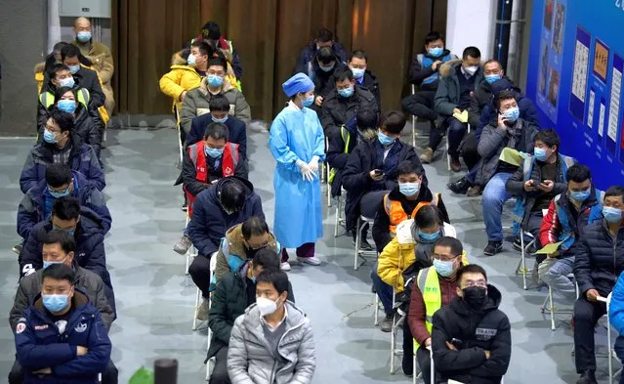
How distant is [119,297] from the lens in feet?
53.6

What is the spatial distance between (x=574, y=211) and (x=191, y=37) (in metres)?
9.19

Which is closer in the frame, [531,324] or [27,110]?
[531,324]

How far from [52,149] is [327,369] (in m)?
3.16

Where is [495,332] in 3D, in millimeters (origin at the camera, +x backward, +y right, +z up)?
(-12316, 1039, -795)

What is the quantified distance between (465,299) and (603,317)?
3.75m

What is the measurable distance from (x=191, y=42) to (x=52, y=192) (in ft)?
24.2

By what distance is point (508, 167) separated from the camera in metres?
18.3

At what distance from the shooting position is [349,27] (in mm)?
24171

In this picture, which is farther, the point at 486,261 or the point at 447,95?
the point at 447,95

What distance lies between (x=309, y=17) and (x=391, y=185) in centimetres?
720

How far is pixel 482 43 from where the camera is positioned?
77.5ft

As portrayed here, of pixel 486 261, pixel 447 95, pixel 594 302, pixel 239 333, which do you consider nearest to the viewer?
pixel 239 333

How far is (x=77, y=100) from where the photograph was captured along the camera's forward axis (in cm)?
1910

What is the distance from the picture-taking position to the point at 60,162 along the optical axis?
16.2m

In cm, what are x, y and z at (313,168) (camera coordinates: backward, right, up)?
(-1723, 2, 19)

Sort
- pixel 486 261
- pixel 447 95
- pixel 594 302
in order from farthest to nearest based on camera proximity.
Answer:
pixel 447 95 → pixel 486 261 → pixel 594 302

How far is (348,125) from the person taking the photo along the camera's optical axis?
59.5 feet

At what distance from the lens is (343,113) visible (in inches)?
777

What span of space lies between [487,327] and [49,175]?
12.1ft

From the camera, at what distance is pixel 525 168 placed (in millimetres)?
17404

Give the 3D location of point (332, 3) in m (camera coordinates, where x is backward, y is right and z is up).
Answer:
(-24.06, 0.23, 2.08)

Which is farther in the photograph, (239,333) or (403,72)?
(403,72)
